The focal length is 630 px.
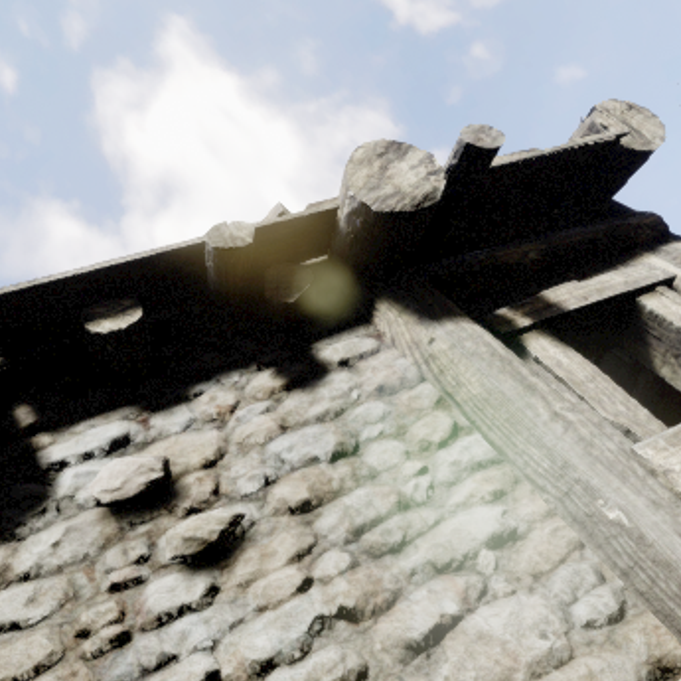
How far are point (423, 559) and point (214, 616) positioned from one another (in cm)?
78

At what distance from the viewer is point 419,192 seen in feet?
11.0

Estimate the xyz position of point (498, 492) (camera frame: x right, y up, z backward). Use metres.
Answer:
(0.66, -0.63, -2.62)

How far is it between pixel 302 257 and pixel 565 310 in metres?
1.63

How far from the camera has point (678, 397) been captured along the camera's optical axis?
485cm

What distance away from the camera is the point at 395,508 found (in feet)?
8.52

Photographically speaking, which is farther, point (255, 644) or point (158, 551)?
point (158, 551)

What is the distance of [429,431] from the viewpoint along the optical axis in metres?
2.94

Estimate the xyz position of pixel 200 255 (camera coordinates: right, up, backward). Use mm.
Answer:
(-753, 461, -3416)

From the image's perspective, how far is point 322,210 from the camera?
355cm

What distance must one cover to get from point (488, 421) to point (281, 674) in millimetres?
1380

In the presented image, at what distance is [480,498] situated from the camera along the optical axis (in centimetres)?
260

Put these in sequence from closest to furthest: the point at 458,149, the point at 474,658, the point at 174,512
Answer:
the point at 474,658 → the point at 174,512 → the point at 458,149

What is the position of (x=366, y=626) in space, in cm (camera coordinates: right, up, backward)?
(9, -98, -218)

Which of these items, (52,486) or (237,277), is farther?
(237,277)

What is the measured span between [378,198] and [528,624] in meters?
2.11

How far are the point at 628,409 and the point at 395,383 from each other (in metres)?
1.18

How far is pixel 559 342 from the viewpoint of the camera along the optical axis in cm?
359

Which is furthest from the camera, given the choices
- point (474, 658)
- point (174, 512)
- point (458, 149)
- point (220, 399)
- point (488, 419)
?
point (458, 149)

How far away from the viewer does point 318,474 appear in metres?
2.77

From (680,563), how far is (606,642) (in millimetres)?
380

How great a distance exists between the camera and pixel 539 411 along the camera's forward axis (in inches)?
110

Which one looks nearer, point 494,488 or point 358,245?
point 494,488
